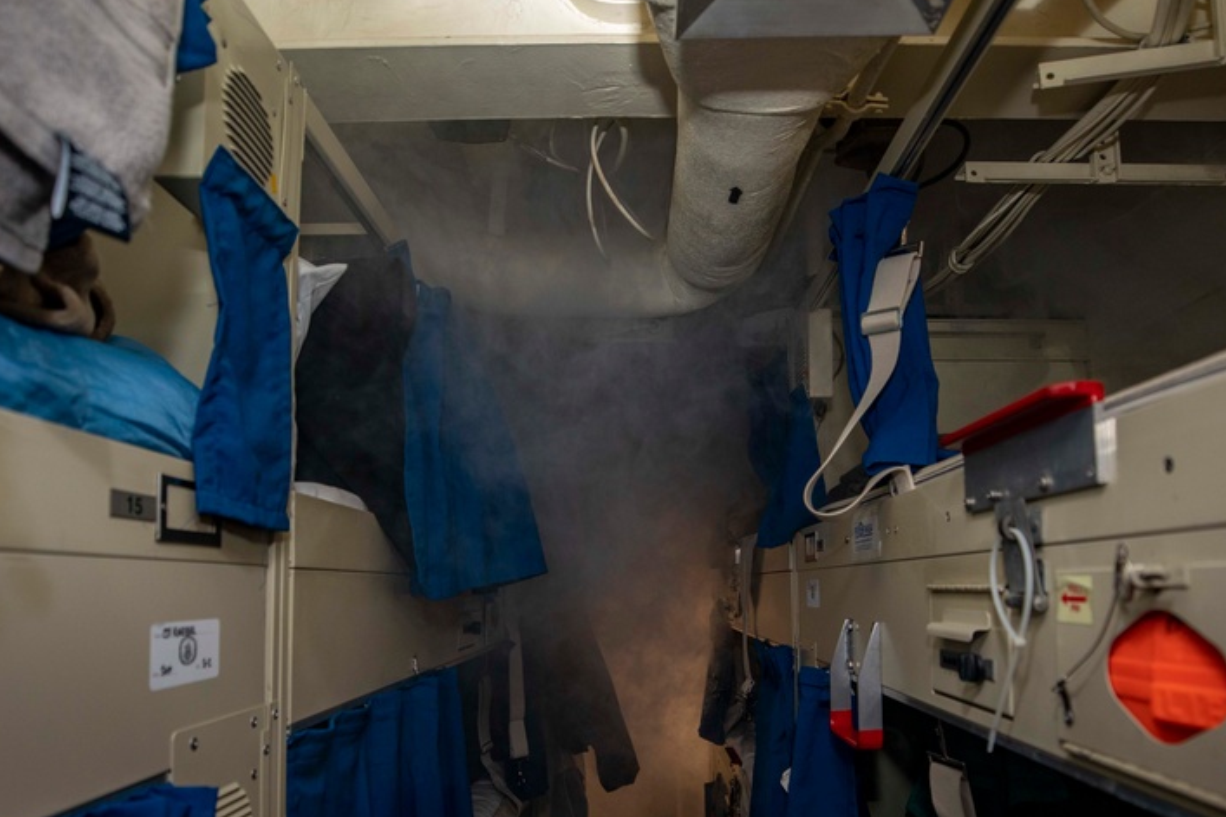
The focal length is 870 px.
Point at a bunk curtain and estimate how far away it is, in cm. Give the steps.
Pixel: (247, 352)
Edge pixels: (222, 148), (247, 522)
Span in the image = √((247 − 222)² + (522 − 148)²) = 375 px
Real span ≈ 48.9 cm
Distance = focal length × real span / span in the image = 870 × 48.9 / 375 = 113.4 cm
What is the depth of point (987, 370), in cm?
206.7
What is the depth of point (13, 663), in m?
0.79
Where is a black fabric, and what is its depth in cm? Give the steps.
Pixel: (361, 391)
Edge pixels: (358, 259), (406, 564)
Span in the image = √((406 − 358)² + (564 − 259)²) = 309 px
Real span ≈ 53.4 cm
Distance = focal length × real span / span in the image = 870 × 53.4 / 309 = 150.3 cm
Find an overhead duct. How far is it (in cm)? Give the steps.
Pixel: (739, 150)
Edge pixels: (673, 313), (784, 42)
Span in the image = √((784 − 673)² + (313 − 42)²) = 293 px
Real span ≈ 46.1 cm
Distance = focal length × real span / span in the image = 870 × 46.1 / 293 = 136.9 cm
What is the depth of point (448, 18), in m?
1.38
